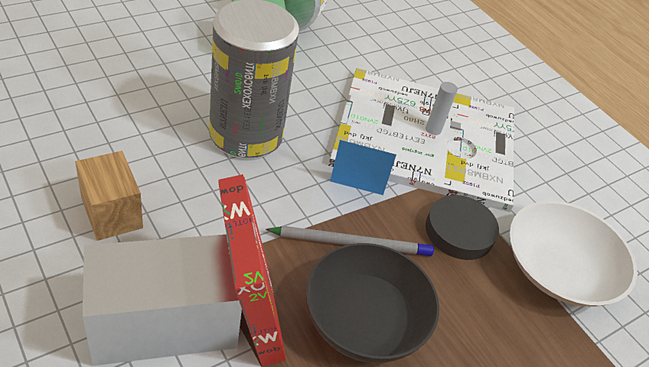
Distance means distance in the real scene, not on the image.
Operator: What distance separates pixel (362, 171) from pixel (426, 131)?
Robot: 10.0 cm
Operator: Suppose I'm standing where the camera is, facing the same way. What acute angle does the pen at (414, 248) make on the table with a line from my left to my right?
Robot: 2 degrees
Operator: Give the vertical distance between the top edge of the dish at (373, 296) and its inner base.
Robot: 2.4 cm
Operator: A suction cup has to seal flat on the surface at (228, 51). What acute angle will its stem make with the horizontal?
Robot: 0 degrees
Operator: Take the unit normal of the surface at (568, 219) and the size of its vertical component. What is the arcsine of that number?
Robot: 36 degrees
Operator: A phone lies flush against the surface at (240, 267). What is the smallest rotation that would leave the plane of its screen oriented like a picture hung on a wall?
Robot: 76 degrees
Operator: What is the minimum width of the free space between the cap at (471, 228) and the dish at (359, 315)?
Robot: 5.1 cm
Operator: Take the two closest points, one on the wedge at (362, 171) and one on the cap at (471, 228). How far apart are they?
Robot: 4.2 cm
